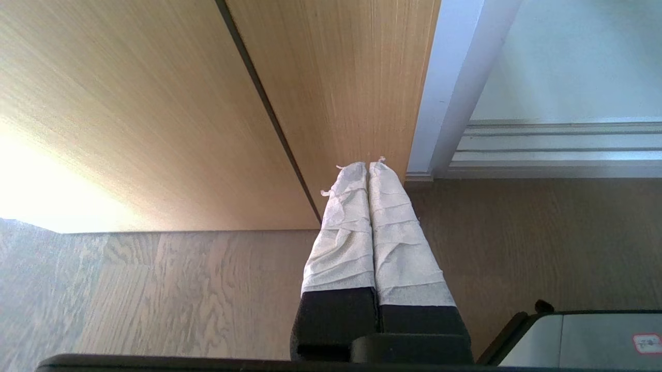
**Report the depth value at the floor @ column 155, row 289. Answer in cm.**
74.6 cm

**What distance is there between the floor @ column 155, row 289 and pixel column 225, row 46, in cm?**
65.7 cm

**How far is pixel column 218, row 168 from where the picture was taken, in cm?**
48.0 cm

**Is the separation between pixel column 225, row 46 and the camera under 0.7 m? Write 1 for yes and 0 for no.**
1

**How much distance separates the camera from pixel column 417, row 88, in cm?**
32.2 cm

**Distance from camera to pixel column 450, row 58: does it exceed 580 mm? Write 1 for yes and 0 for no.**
0

